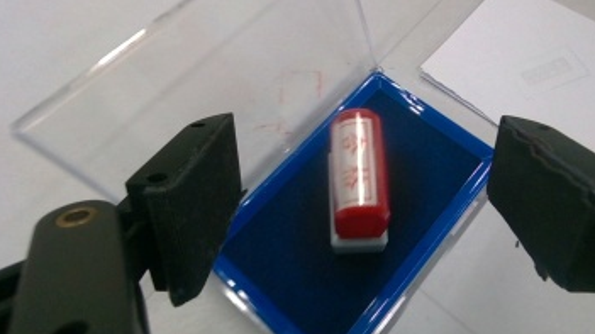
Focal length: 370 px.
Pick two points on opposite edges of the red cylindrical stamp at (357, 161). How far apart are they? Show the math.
Actual size ≈ 5.2 cm
Edges: (354, 109), (363, 237)
Size in the image = √((363 - 354)² + (237 - 109)²) = 128 px
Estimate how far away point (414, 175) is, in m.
0.18
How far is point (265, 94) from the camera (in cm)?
21.8
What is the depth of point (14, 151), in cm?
20.5
